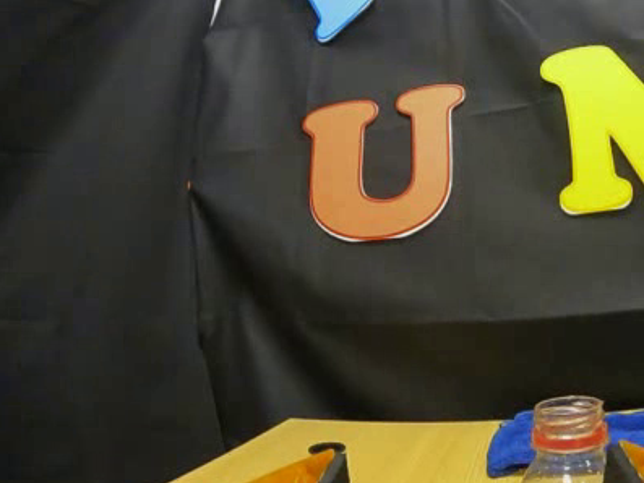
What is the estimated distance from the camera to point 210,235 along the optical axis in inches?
38.90

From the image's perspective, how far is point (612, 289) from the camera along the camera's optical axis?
0.629 meters

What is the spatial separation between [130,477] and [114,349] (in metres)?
0.264

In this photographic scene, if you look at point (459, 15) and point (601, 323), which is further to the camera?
point (459, 15)

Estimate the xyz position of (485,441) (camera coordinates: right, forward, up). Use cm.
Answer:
(19.7, 60.2, -29.8)

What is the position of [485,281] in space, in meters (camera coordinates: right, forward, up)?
(0.232, 0.709, -0.065)

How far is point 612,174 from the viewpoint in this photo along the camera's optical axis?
635 millimetres

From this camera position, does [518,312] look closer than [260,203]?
Yes

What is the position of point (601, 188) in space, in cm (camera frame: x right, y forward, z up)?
(38.4, 64.2, 8.7)

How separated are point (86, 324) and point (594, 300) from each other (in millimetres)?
836

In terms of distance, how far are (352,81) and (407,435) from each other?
66.1 centimetres

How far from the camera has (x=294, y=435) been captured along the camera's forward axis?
0.746 m

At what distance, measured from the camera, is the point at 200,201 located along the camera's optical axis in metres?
1.009

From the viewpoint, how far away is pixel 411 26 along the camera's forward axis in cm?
84.0

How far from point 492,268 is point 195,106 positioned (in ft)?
2.477

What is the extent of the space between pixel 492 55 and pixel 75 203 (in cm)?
77.8

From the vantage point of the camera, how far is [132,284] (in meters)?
0.924

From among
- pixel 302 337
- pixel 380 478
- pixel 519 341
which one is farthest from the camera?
pixel 302 337

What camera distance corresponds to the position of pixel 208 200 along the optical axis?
0.990 metres

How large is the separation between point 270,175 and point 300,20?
1.300 feet

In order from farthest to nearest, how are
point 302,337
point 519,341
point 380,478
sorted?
1. point 302,337
2. point 519,341
3. point 380,478

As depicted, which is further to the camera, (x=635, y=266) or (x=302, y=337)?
(x=302, y=337)

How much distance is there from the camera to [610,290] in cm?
63.0
